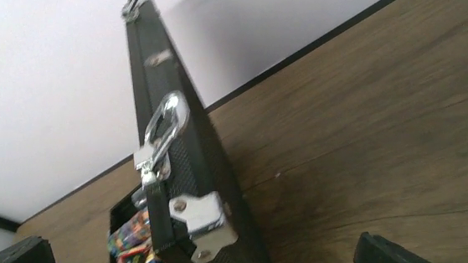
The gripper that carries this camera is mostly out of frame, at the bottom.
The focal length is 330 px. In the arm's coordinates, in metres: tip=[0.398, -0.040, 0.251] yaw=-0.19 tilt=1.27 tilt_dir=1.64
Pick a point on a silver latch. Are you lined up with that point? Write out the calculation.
Silver latch: pixel (212, 233)
Where the gripper would land, going straight down: below the image
Offset right in the image ≈ -0.014 m
Offset up in the image ≈ 0.020 m
Image right, in the arm's axes = (cos(yaw), sin(yaw)) = (cos(-0.19), sin(-0.19)) = (0.982, -0.189)
Image up, in the arm's axes = (-sin(yaw), cos(yaw)) = (0.189, 0.982)
Move = offset right × image right + offset up × image up = -0.014 × (0.982, -0.189) + 0.020 × (0.189, 0.982) = (-0.010, 0.022) m
Goal = tip + move = (0.398, -0.040) + (-0.010, 0.022) = (0.388, -0.018) m
Length of the move = √((-0.010)² + 0.022²) = 0.024 m
Lined up (within 0.02 m)? 0.024 ≥ 0.02, so no
